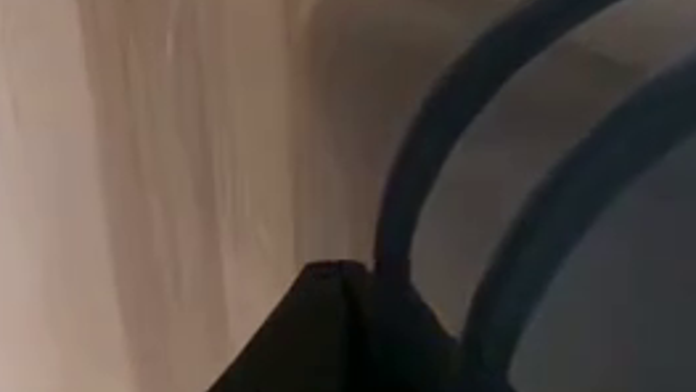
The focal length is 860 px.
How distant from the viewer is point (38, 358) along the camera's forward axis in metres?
0.23

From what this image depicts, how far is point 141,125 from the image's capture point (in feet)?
0.69

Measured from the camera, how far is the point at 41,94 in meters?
0.20

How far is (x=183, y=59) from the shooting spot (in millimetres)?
208

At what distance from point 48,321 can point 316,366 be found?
0.17 meters

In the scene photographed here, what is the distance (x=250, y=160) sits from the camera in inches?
8.75

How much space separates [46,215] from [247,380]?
0.15 metres

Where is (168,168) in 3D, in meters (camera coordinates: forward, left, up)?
(0.216, 0.046, 0.007)

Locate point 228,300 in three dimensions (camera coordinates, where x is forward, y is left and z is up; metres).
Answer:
(0.235, 0.033, -0.028)

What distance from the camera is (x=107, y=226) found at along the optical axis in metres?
0.22

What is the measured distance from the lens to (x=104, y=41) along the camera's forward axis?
20.1cm

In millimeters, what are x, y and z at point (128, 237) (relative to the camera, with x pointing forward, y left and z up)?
(220, 57, -11)

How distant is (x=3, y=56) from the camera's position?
0.20m

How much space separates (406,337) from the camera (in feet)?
0.29
